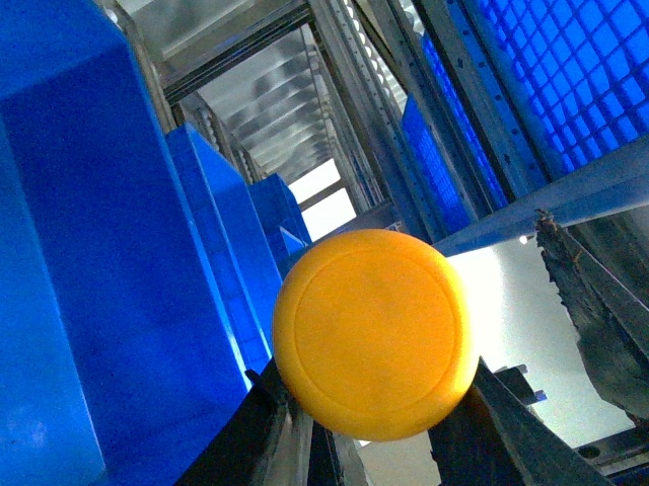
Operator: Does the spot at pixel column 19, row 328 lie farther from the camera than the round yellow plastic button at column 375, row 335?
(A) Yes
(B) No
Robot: A
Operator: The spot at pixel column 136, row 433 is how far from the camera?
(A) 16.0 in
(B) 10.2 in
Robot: A
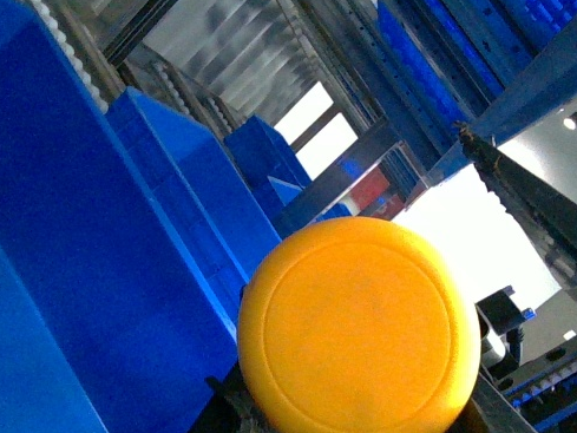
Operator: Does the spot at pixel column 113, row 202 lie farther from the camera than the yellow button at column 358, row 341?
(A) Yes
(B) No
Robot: A
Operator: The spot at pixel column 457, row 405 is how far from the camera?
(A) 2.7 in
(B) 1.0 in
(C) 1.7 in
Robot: A
